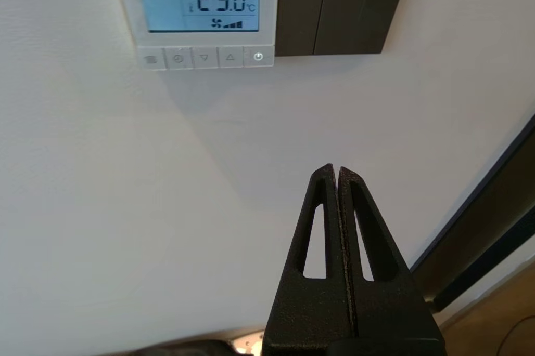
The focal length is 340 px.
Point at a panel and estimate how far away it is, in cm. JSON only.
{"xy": [204, 39], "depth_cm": 20.6}
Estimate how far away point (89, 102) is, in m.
0.215
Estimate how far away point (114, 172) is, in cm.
26.6
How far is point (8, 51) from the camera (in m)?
0.182
